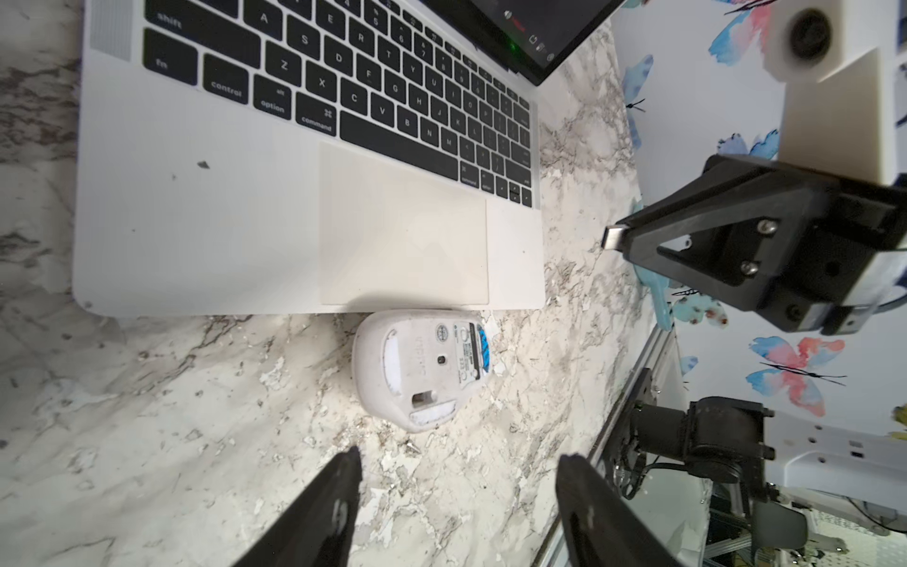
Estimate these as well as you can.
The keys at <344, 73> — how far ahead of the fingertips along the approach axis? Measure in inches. 6.4 in.
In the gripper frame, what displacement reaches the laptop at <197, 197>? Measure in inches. Left: 4.5 in; up: 2.3 in; forward: 3.2 in.
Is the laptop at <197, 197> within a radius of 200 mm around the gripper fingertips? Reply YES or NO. YES.
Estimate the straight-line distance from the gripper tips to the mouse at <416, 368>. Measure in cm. 9.1 cm.
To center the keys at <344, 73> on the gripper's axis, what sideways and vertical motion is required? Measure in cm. Left: 6.8 cm; up: 11.0 cm.
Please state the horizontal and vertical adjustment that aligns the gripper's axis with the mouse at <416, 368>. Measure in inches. Left: 0.9 in; down: 1.3 in.
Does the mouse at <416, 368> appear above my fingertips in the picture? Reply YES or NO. YES.
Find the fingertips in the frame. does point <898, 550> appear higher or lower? Lower.
